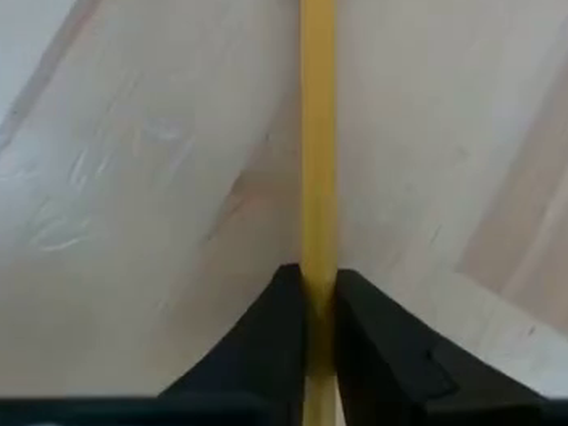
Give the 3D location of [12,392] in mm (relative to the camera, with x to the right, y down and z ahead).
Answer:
(-46, 31, 88)

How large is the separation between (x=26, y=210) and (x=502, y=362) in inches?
3.57

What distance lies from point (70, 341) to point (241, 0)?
64mm

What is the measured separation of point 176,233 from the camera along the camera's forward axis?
88 mm

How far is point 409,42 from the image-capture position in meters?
0.09

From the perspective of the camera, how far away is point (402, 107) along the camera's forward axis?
0.09m

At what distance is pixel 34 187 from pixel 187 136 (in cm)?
2.6

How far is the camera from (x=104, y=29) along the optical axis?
0.269 ft

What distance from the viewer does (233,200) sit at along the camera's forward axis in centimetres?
8.9

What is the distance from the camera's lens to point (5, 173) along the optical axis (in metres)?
0.08

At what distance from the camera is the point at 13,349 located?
8.7cm

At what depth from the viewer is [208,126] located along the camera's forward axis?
0.284 ft

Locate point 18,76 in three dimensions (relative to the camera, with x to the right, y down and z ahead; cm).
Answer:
(-4.2, -2.2, 8.1)

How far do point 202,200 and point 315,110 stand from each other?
0.96 inches

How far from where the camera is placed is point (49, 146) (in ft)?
0.27

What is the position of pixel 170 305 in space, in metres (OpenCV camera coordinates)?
(-0.020, 0.016, 0.090)

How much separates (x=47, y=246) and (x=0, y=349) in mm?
19
